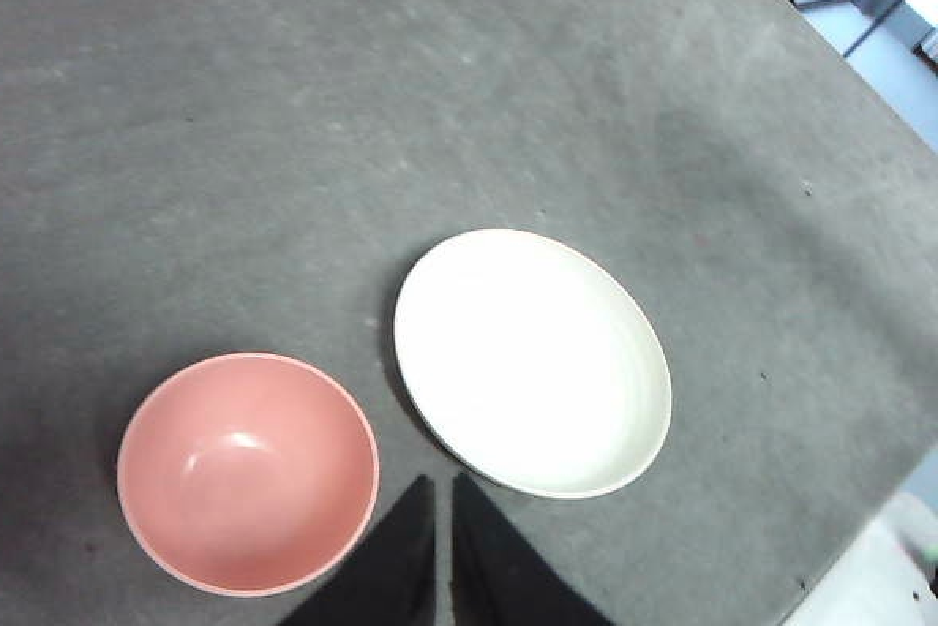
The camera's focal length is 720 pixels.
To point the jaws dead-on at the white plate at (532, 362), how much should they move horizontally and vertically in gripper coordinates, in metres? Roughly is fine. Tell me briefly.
Move the gripper 0.06 m right and 0.13 m down.
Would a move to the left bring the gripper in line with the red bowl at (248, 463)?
yes
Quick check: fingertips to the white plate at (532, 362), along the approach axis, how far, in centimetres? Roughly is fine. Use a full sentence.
Moving straight along its axis, the tool tip reaches the level of the white plate at (532, 362) after 36 cm.
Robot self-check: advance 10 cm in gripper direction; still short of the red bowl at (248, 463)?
yes
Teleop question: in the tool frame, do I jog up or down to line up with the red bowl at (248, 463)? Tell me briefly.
It's down in the gripper's frame.
